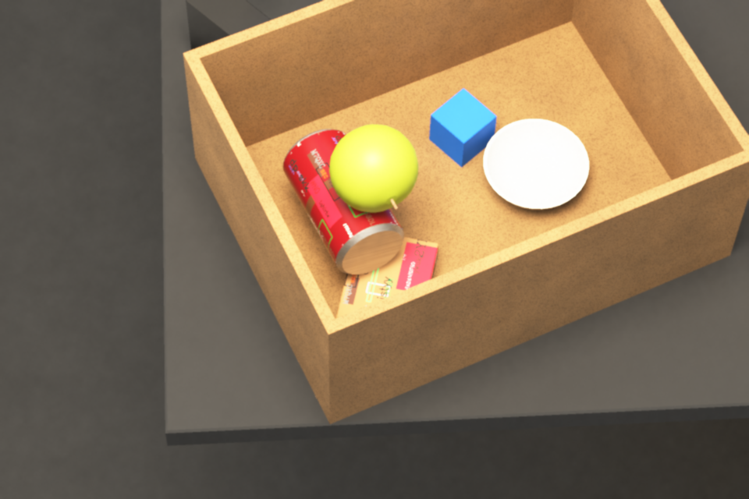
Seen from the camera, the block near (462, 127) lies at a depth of 1.95 metres.
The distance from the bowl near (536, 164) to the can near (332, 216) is 0.23 metres.
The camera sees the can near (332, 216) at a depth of 1.85 metres.
